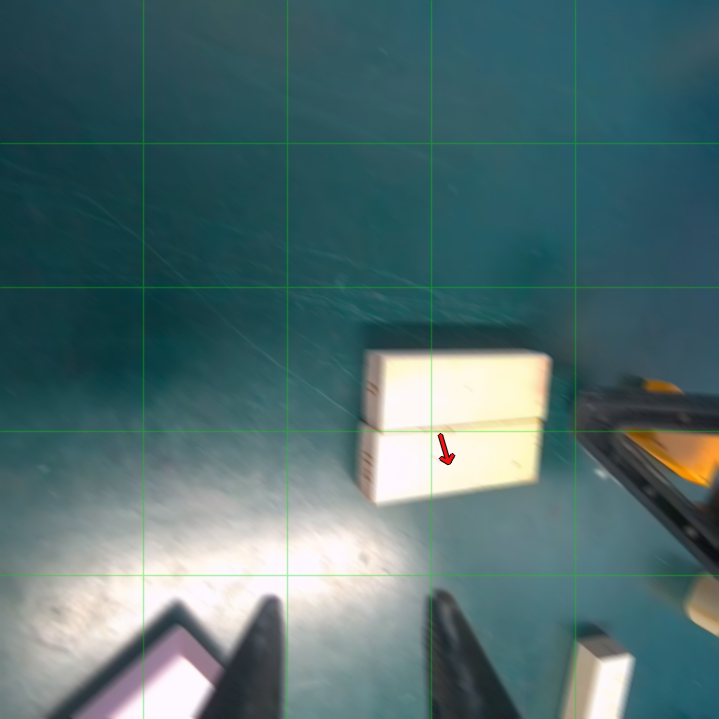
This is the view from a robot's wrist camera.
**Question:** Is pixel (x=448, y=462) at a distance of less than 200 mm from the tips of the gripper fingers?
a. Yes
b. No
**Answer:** a.

